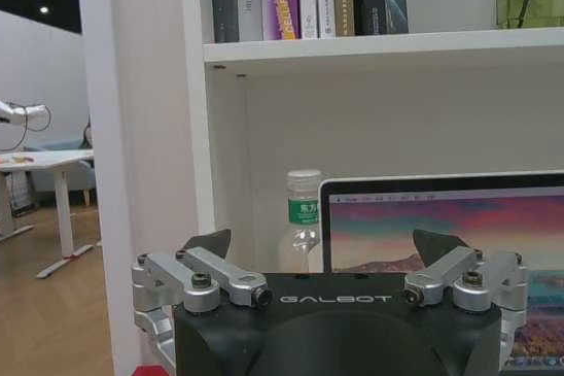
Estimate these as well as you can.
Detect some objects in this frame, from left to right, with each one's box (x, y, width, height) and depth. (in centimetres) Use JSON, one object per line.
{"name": "blue sofa", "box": [24, 139, 72, 66], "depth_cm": 454.8}
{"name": "clear plastic bottle", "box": [278, 170, 43, 103], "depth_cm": 44.6}

